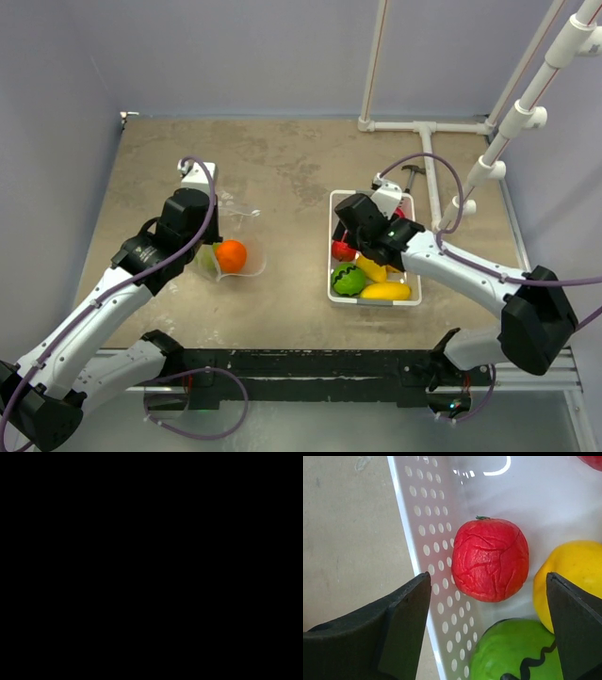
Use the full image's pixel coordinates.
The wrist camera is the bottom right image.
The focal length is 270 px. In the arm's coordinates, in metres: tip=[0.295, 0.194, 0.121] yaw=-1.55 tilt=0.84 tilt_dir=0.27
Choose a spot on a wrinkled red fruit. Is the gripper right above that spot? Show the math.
Wrinkled red fruit: pixel (490, 560)
Going straight down, the gripper lands at: (505, 573)
Error right in the picture ≈ -0.010 m
Error up in the picture ≈ 0.010 m
Picture right, in the arm's axes = (cos(yaw), sin(yaw)) = (cos(-1.55), sin(-1.55)) = (0.021, -1.000)
Picture up, in the arm's axes = (-sin(yaw), cos(yaw)) = (1.000, 0.021)
Move = error right * picture right + error up * picture up = -0.010 * (0.021, -1.000) + 0.010 * (1.000, 0.021) = (0.010, 0.010) m
New position = tip + move = (0.295, 0.194) + (0.010, 0.010) = (0.305, 0.204) m
Length of the move = sqrt(0.010^2 + 0.010^2) = 0.014 m
Lined up (within 0.02 m)? 0.014 < 0.02, so yes
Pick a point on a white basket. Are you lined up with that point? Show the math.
White basket: pixel (412, 467)
Going straight down, the gripper lands at: (505, 573)
Error right in the picture ≈ -0.069 m
Error up in the picture ≈ 0.078 m
Picture right, in the arm's axes = (cos(yaw), sin(yaw)) = (cos(-1.55), sin(-1.55)) = (0.021, -1.000)
Picture up, in the arm's axes = (-sin(yaw), cos(yaw)) = (1.000, 0.021)
Move = error right * picture right + error up * picture up = -0.069 * (0.021, -1.000) + 0.078 * (1.000, 0.021) = (0.077, 0.071) m
New position = tip + move = (0.295, 0.194) + (0.077, 0.071) = (0.372, 0.265) m
Length of the move = sqrt(0.077^2 + 0.071^2) = 0.105 m
Lined up (within 0.02 m)? 0.105 >= 0.02, so no
